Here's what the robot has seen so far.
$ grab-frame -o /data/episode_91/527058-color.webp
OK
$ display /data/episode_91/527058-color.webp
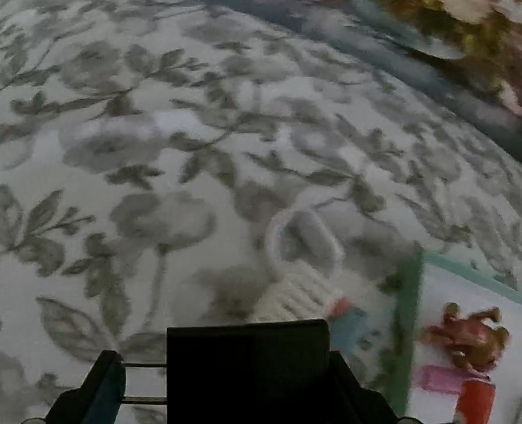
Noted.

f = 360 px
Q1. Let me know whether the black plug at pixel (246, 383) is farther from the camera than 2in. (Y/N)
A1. Y.

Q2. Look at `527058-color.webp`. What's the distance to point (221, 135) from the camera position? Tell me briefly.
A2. The camera is 10.9in from point (221, 135).

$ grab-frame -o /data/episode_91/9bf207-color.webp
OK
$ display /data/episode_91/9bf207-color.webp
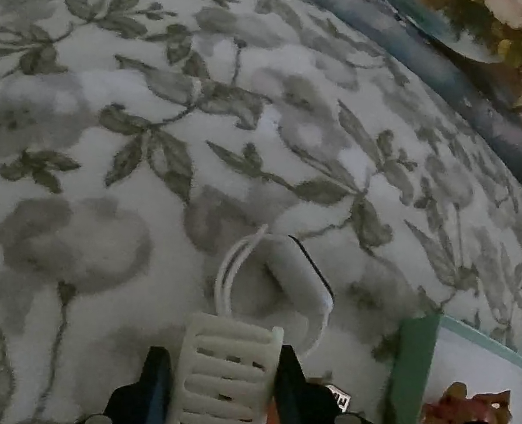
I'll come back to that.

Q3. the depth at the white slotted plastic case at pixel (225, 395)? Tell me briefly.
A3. It's about 3.9in away.

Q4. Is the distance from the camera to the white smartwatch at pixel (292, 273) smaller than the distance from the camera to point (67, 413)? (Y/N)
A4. N.

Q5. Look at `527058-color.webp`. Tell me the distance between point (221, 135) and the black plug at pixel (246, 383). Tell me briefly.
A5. Just about 8.5in.

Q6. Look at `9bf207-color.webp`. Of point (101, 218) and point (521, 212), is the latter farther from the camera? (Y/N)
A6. Y.

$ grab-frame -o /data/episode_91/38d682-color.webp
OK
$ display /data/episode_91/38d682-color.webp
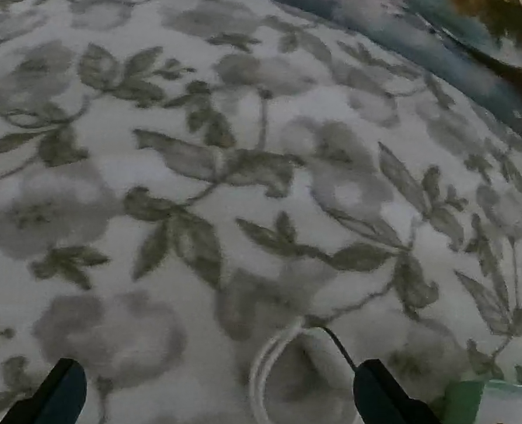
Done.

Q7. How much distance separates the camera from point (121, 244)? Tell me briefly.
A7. Its depth is about 6.3in.

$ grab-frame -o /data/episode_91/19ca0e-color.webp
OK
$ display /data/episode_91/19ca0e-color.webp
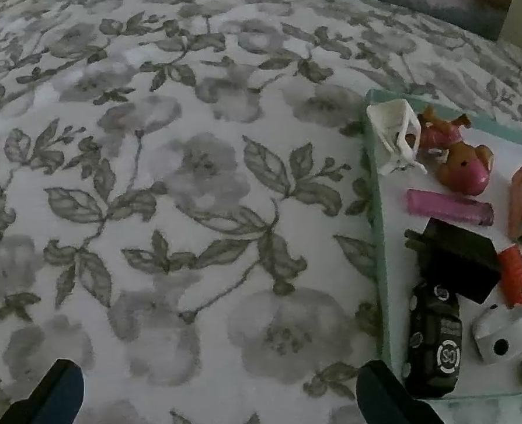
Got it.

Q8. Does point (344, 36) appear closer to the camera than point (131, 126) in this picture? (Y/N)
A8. N.

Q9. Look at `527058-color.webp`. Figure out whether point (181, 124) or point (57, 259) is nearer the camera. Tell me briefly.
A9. Point (57, 259), it seems.

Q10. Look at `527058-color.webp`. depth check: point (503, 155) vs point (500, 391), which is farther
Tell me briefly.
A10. Point (503, 155) is the more distant one.

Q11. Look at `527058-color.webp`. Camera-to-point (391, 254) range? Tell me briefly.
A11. It's about 10.8in away.

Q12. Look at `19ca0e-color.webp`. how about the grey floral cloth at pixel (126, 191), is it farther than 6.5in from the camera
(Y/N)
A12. Y.

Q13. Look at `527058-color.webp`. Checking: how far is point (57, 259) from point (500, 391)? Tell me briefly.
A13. 15.0in or so.

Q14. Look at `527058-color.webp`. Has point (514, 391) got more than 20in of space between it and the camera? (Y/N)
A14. N.

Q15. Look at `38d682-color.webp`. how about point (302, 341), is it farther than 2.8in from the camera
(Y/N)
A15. Y.

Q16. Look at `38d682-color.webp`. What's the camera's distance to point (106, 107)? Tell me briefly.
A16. Point (106, 107) sits about 7.5in away.

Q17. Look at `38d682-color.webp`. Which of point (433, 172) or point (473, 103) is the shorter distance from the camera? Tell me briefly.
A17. Looks like point (433, 172).

